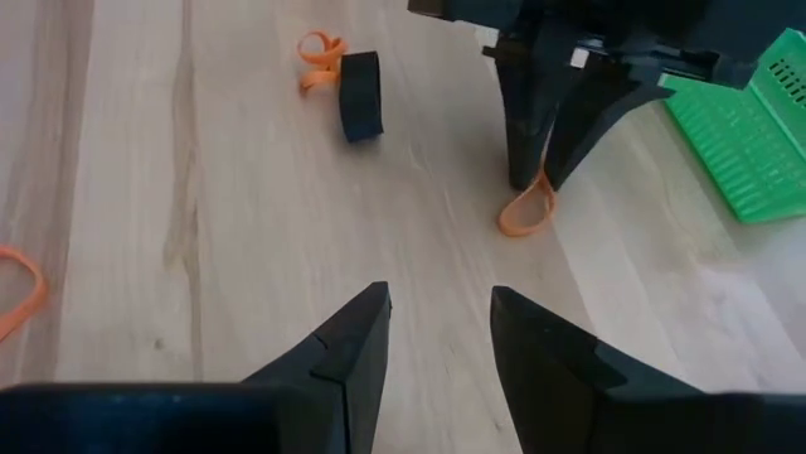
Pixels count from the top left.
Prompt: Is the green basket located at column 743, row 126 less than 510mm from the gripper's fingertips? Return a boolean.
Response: True

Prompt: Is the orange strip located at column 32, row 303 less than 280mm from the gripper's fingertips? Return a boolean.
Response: True

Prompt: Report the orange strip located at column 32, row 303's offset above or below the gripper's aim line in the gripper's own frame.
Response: 22mm down

